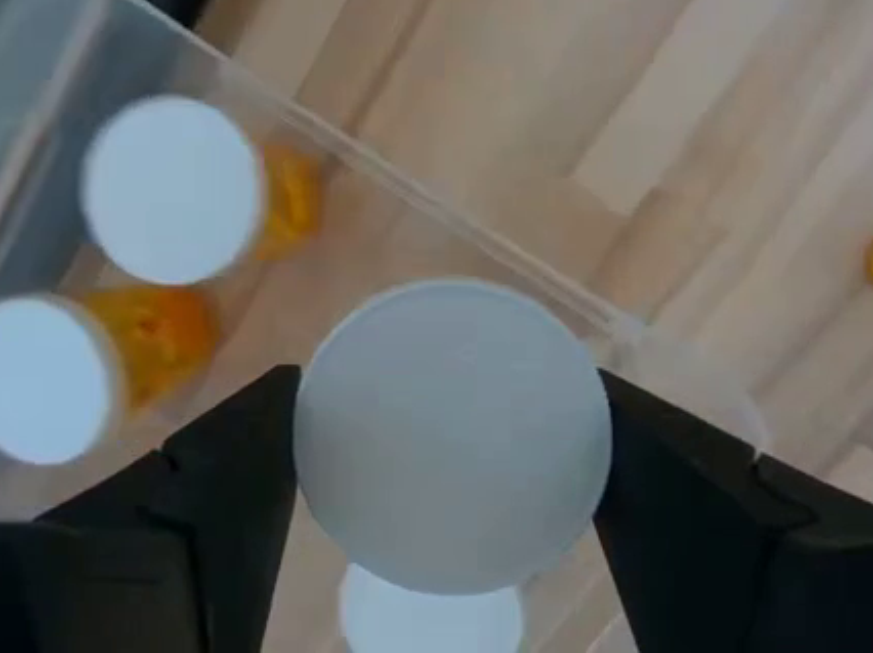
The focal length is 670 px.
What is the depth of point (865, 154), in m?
0.189
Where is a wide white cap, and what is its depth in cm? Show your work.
Pixel: (453, 418)
Edge pixels: (296, 436), (609, 436)
Apparent size = 609 - 296 = 313 px
Real size ≈ 4.3 cm
Depth = focal length · real size / apparent size = 670 · 4.3 / 313 = 9.2 cm
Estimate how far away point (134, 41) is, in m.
0.185
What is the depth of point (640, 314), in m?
0.206
